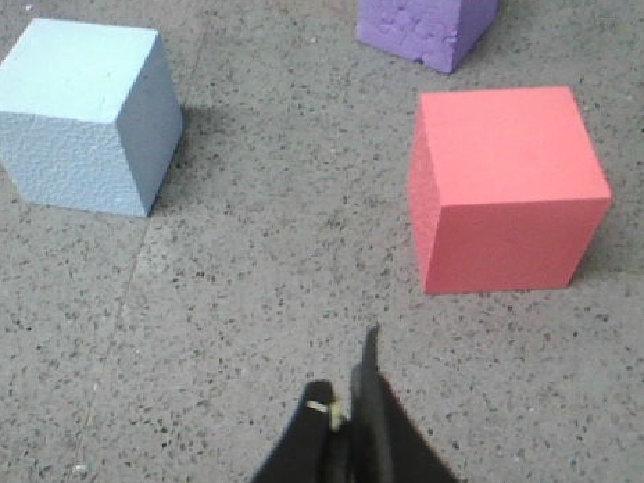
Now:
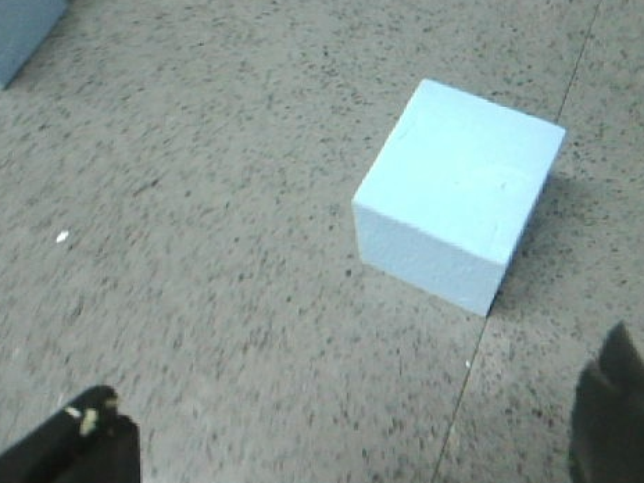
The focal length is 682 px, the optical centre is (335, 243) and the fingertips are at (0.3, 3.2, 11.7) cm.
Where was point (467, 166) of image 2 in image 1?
[76, 66]
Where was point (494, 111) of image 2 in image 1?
[99, 30]
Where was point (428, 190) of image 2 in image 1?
[41, 88]
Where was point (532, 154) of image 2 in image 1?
[134, 49]
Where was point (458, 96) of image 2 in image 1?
[65, 24]
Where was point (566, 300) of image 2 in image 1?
[217, 190]
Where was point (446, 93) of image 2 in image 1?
[54, 24]
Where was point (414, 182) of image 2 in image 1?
[28, 84]
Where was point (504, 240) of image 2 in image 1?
[111, 106]
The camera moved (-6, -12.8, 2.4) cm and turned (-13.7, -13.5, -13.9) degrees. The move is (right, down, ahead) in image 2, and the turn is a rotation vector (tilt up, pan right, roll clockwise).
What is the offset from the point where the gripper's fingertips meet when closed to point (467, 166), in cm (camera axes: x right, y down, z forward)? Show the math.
Same point in image 1: (76, 66)
Lens distortion: small
With the camera's turn undone = (76, 66) rotated by (13.7, 13.5, 13.9) degrees = (301, -150)
Disparity in y = -150 − 166 = -316 px
Pixels from centre = -150 − 243 = -393 px
Depth = (focal length × move down − pixels from centre × move ahead) / disparity = (682 × (-12.8) − (-393) × 2.4) / (-316) = (-8729.6 − (-943.2)) / (-316) = -7786.4 / (-316) = 24.6 cm
Right of the camera = (x − centre x) × depth / focal length = (467 − 335) × 24.6 / 682 = 4.8 cm
Down from the camera = (y − centre y) × depth / focal length = (166 − 243) × 24.6 / 682 = -2.8 cm
Offset = (right, down, depth) − fingertips = (4.8, -2.8, 24.6) − (0.3, 3.2, 11.7) = (4.5, -6.0, 12.9) cm
Between the fingers? no
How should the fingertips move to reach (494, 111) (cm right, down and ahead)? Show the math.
Same point in image 1: (99, 30)
Lens distortion: small
With the camera's turn undone = (99, 30) rotated by (13.7, 13.5, 13.9) degrees = (332, -188)
Disparity in y = -188 − 111 = -299 px
Pixels from centre = -188 − 243 = -431 px
Depth = (focal length × move down − pixels from centre × move ahead) / disparity = (682 × (-12.8) − (-431) × 2.4) / (-299) = (-8729.6 − (-1034.4)) / (-299) = -7695.2 / (-299) = 25.7 cm
Right of the camera = (x − centre x) × depth / focal length = (494 − 335) × 25.7 / 682 = 6.0 cm
Down from the camera = (y − centre y) × depth / focal length = (111 − 243) × 25.7 / 682 = -5.0 cm
Offset = (right, down, depth) − fingertips = (6.0, -5.0, 25.7) − (0.3, 3.2, 11.7) = (5.7, -8.2, 14.0) cm
Between the fingers? no
